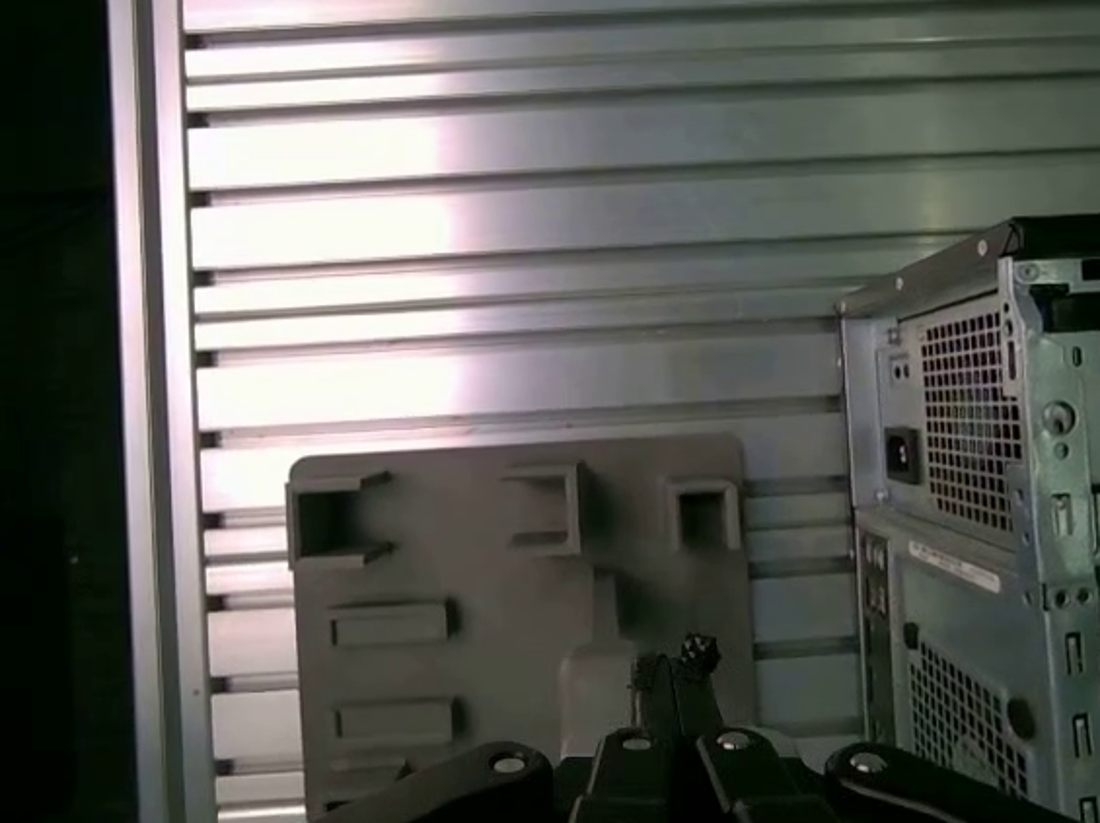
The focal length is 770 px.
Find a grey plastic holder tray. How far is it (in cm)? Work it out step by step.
Location: (481, 590)
Endpoints: (299, 636), (747, 605)
Span in pixels = sqrt((747 - 299)^2 + (636 - 605)^2) = 449 px
Physical span: about 21.6 cm
Distance = focal length * physical span / span in pixels = 770 * 21.6 / 449 = 37.0 cm
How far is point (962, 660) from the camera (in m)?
0.26
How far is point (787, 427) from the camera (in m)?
0.38
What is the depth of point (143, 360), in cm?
37.3
